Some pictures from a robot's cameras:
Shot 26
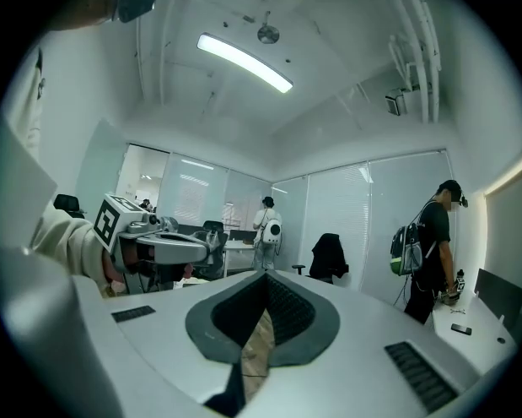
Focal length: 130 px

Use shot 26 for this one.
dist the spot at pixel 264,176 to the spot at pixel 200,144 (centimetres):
173
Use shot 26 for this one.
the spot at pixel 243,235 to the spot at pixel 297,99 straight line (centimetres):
330
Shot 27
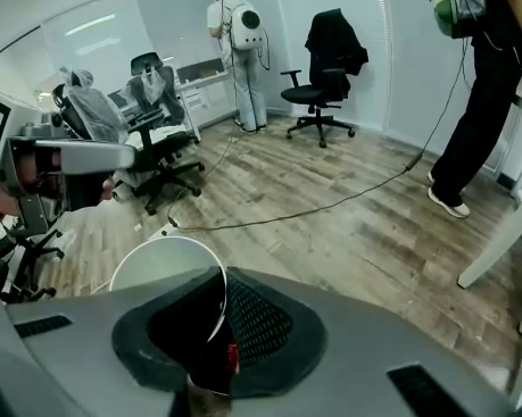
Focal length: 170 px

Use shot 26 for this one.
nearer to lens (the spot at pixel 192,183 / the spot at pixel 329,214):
spot at pixel 329,214
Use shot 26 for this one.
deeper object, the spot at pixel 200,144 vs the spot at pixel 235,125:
spot at pixel 235,125
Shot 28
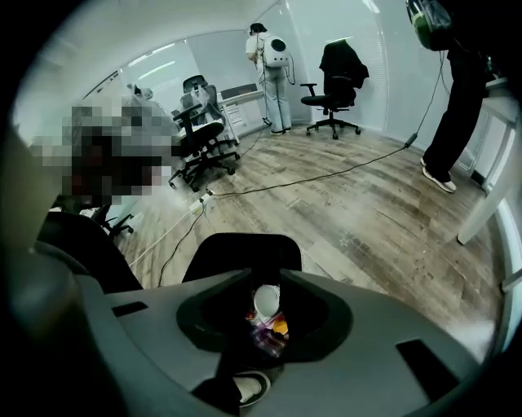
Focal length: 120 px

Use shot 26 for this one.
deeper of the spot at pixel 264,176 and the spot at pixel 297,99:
spot at pixel 264,176
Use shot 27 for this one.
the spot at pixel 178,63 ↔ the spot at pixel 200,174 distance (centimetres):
191
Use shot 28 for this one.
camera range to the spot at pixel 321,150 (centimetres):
103
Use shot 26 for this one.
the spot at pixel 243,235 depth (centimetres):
295
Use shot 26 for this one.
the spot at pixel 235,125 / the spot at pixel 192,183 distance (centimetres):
185
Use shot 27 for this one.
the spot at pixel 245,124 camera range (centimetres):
196
